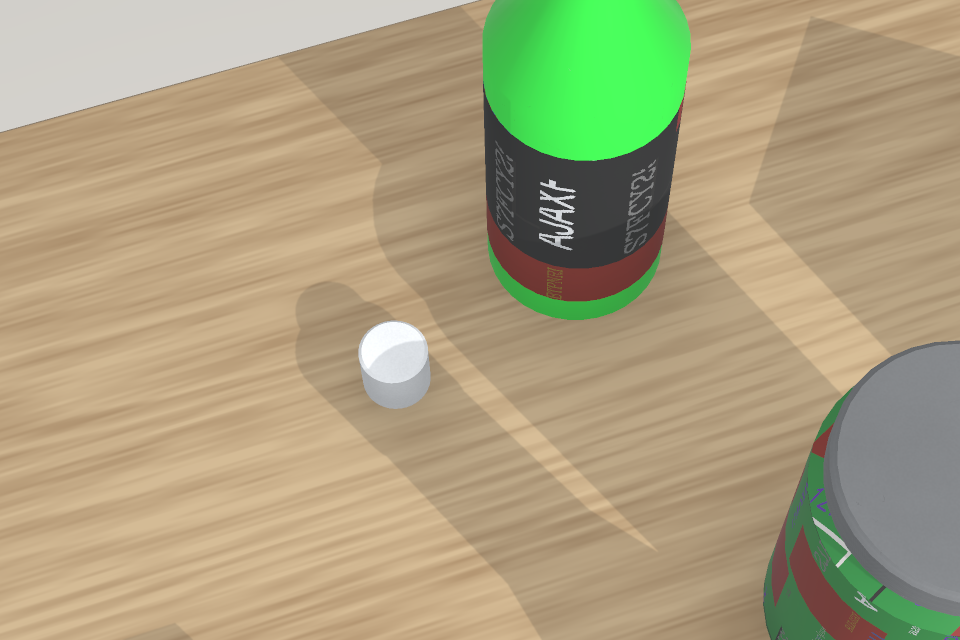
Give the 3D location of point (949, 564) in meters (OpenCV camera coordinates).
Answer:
(0.128, 0.067, 0.497)

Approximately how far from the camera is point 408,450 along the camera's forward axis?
0.66 m

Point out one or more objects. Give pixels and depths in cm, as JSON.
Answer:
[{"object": "cylinder", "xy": [394, 364], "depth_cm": 64.7}]

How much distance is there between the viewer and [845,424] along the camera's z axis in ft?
1.70

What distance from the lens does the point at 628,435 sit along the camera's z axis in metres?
0.66

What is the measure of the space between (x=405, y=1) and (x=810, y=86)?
4.045 ft

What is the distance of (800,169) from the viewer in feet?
2.33

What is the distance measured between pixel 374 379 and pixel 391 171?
10.3cm

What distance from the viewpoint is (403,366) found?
0.65 m

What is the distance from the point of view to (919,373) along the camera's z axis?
523 millimetres

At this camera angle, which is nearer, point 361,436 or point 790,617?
point 790,617

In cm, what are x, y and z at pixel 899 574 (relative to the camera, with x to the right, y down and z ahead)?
(11.5, 7.0, 49.8)

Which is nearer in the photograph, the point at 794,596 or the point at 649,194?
the point at 794,596

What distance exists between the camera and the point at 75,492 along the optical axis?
65.4cm

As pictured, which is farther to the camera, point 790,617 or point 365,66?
point 365,66

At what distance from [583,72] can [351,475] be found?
7.21 inches

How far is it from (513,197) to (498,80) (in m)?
0.06

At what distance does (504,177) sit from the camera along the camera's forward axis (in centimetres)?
61.5
